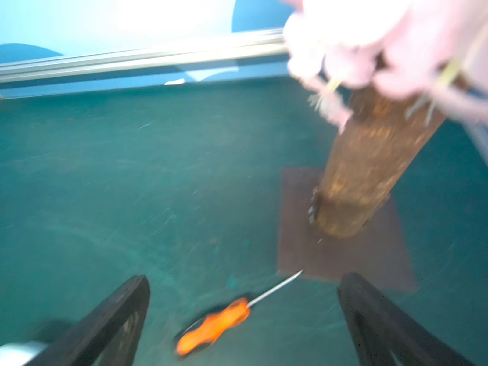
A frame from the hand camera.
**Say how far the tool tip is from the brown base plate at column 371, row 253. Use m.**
0.219

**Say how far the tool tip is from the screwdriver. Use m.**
0.171

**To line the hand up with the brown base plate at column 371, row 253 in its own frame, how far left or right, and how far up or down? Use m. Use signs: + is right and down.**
[0.151, 0.104]

